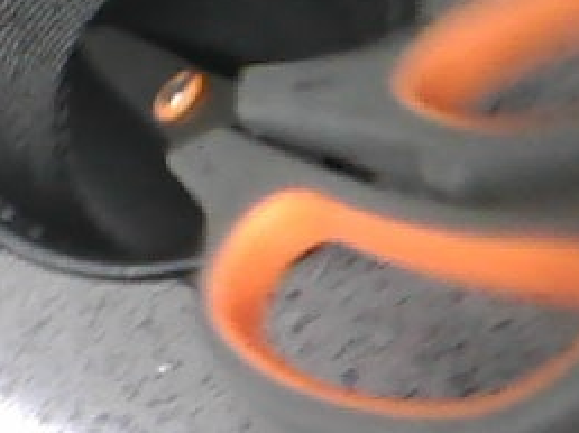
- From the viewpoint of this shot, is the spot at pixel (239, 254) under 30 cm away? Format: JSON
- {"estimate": true}
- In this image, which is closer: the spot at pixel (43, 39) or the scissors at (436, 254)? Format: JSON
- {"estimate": "scissors at (436, 254)"}
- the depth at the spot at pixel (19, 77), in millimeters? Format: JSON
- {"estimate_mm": 249}
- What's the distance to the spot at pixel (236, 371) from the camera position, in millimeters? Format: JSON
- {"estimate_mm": 186}
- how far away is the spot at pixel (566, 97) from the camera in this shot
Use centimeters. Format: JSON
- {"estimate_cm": 27.7}
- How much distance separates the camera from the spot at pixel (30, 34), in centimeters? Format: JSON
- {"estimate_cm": 24.9}
